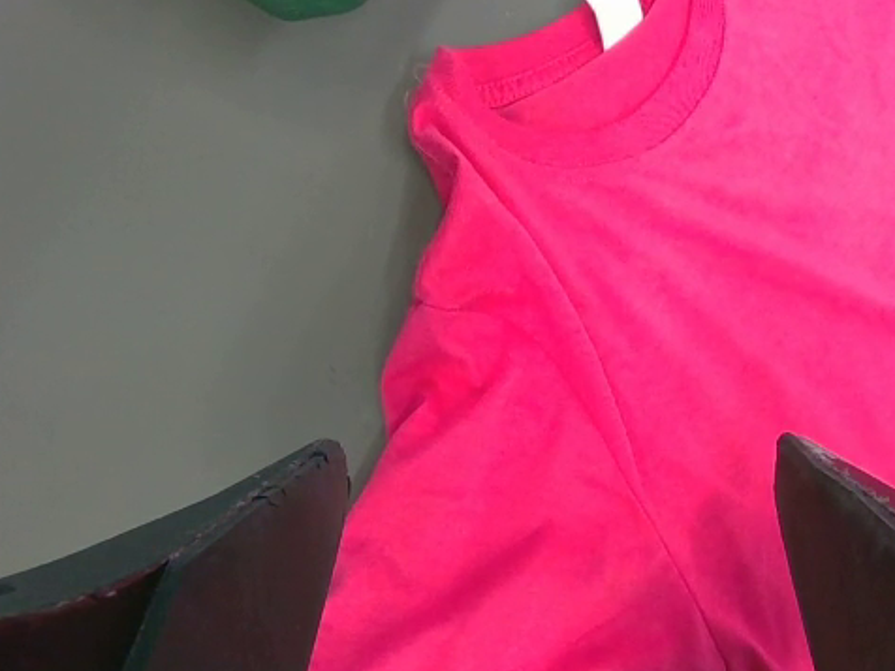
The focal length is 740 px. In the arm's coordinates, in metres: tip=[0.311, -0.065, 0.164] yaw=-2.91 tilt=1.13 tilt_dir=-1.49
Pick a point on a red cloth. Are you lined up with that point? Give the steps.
Red cloth: at (833, 209)
Spot straight below the gripper: (450, 496)
Error right in the picture: about 0.184 m
Error up in the picture: about 0.141 m
Picture right, in the arm's axes = (cos(yaw), sin(yaw)) = (cos(-2.91), sin(-2.91)) = (-0.973, -0.230)
Picture up, in the arm's axes = (-sin(yaw), cos(yaw)) = (0.230, -0.973)
Move = error right * picture right + error up * picture up = 0.184 * (-0.973, -0.230) + 0.141 * (0.230, -0.973) = (-0.147, -0.180) m
New position = tip + move = (0.311, -0.065) + (-0.147, -0.180) = (0.164, -0.245) m
Distance to move = sqrt((-0.147)^2 + (-0.180)^2) = 0.232 m
Lined up (within 0.02 m)? 0.232 >= 0.02, so no
